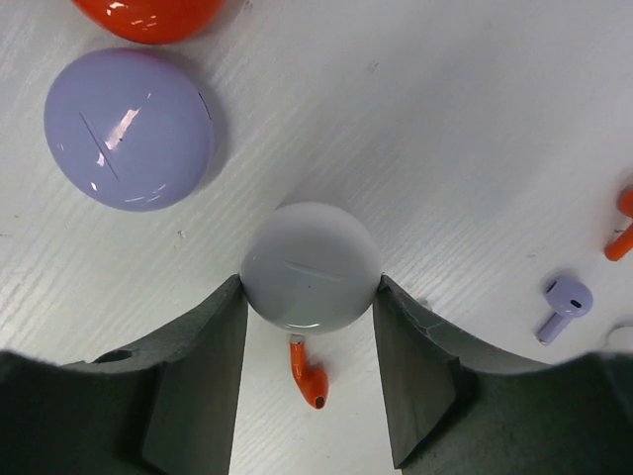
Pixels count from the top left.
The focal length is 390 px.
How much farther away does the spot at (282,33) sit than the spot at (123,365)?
My estimate is 5.7 cm.
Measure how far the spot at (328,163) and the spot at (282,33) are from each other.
Around 4.4 cm.
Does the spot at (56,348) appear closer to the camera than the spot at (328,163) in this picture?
Nope.
